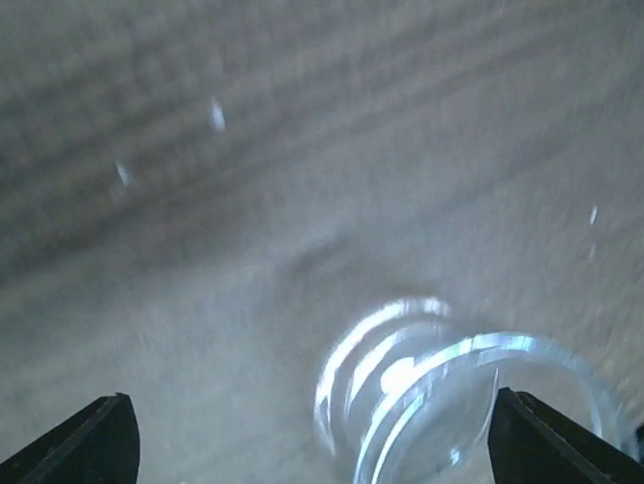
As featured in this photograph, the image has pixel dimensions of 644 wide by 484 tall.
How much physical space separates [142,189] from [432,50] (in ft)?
0.36

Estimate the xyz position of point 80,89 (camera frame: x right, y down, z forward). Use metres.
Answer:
(-0.072, -0.045, 0.150)

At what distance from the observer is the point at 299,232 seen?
17.7cm

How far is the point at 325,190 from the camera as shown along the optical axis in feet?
0.58

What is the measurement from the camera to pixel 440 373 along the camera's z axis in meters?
0.20

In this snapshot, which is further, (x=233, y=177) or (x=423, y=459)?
(x=423, y=459)

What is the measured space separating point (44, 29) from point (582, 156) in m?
0.20

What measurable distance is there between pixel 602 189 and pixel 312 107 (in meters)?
0.13

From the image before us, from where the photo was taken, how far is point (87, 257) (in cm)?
15.8

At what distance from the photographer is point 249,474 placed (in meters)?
0.18

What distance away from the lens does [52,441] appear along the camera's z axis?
72 millimetres

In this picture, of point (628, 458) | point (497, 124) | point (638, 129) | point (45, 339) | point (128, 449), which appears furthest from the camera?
point (638, 129)

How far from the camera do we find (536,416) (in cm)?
7.9

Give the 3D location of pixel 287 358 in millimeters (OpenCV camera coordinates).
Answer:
(-12, 41, 183)

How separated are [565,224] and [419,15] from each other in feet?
0.34

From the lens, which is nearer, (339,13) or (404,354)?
(339,13)

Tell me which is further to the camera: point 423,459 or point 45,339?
point 423,459

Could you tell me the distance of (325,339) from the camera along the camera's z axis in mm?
186

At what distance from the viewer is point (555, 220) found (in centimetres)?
20.9

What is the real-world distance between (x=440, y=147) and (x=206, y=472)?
0.14 meters

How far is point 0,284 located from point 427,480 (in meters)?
0.17

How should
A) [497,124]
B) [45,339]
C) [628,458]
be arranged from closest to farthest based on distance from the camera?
[628,458], [45,339], [497,124]

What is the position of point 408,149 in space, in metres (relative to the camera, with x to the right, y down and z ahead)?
(0.031, -0.033, 0.185)
